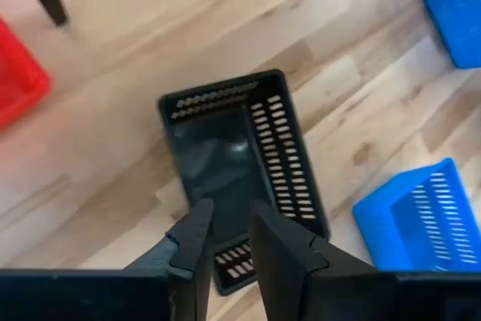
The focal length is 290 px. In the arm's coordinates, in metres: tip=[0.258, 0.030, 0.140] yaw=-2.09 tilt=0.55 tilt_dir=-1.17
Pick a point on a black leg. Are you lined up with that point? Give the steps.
Black leg: pixel (58, 18)
Where the gripper would land: (159, 197)
Gap right in the image ≈ -0.087 m
Gap up in the image ≈ 0.146 m
Image right, in the arm's axes = (cos(yaw), sin(yaw)) = (cos(-2.09), sin(-2.09)) = (-0.496, -0.868)
Image up, in the arm's axes = (-sin(yaw), cos(yaw)) = (0.868, -0.496)
Move = gap right * image right + gap up * image up = -0.087 * (-0.496, -0.868) + 0.146 * (0.868, -0.496) = (0.170, 0.003) m
New position = tip + move = (0.258, 0.030) + (0.170, 0.003) = (0.428, 0.033) m
Distance to move = sqrt(0.170^2 + 0.003^2) = 0.170 m
Lined up (within 0.02 m)? 0.170 >= 0.02, so no
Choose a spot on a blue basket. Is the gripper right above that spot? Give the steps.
Blue basket: pixel (416, 222)
Where the gripper would land: (159, 197)
Gap right in the image ≈ 0.321 m
Gap up in the image ≈ -0.036 m
Image right, in the arm's axes = (cos(yaw), sin(yaw)) = (cos(-2.09), sin(-2.09)) = (-0.496, -0.868)
Image up, in the arm's axes = (-sin(yaw), cos(yaw)) = (0.868, -0.496)
Move = gap right * image right + gap up * image up = 0.321 * (-0.496, -0.868) + (-0.036) * (0.868, -0.496) = (-0.190, -0.261) m
New position = tip + move = (0.258, 0.030) + (-0.190, -0.261) = (0.068, -0.231) m
Distance to move = sqrt((-0.190)^2 + (-0.261)^2) = 0.323 m
Lined up (within 0.02 m)? 0.323 >= 0.02, so no
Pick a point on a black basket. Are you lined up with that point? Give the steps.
Black basket: pixel (230, 117)
Where the gripper would land: (159, 197)
Gap right in the image ≈ 0.069 m
Gap up in the image ≈ 0.077 m
Image right, in the arm's axes = (cos(yaw), sin(yaw)) = (cos(-2.09), sin(-2.09)) = (-0.496, -0.868)
Image up, in the arm's axes = (-sin(yaw), cos(yaw)) = (0.868, -0.496)
Move = gap right * image right + gap up * image up = 0.069 * (-0.496, -0.868) + 0.077 * (0.868, -0.496) = (0.033, -0.098) m
New position = tip + move = (0.258, 0.030) + (0.033, -0.098) = (0.291, -0.068) m
Distance to move = sqrt(0.033^2 + (-0.098)^2) = 0.103 m
Lined up (within 0.02 m)? 0.103 >= 0.02, so no
